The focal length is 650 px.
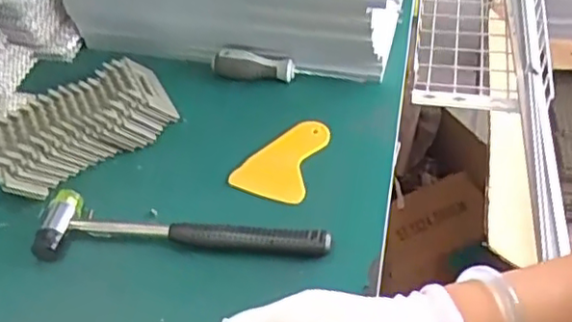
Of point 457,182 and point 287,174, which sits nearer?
point 287,174

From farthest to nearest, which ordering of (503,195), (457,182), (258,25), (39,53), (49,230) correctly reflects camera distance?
1. (457,182)
2. (503,195)
3. (39,53)
4. (258,25)
5. (49,230)

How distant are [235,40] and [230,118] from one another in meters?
0.089

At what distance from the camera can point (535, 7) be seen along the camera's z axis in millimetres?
1090

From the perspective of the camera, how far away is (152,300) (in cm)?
51.1

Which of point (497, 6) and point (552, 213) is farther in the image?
point (497, 6)

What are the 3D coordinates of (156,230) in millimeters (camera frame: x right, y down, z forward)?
(-107, 58, 543)

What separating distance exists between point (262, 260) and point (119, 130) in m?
0.192

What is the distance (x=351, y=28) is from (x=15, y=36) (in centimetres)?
36.5

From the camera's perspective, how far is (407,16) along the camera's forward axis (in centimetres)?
75.4

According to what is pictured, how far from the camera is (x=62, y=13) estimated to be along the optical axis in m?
0.719

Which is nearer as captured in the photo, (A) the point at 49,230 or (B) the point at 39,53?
(A) the point at 49,230

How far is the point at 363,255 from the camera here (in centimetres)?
52.3

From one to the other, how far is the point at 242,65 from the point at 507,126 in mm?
438

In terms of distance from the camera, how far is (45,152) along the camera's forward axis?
1.943 feet

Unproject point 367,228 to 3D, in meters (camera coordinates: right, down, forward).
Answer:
(0.067, 0.055, 0.539)

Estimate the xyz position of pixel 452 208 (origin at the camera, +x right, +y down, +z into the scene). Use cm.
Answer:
(30.9, 8.9, 121.1)

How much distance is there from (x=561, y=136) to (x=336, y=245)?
723mm

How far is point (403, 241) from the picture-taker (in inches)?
46.74

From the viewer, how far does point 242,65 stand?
67.9 centimetres

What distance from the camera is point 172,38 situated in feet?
2.300

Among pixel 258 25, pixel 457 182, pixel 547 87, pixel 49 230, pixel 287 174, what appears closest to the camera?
pixel 49 230

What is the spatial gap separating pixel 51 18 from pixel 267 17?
9.66 inches
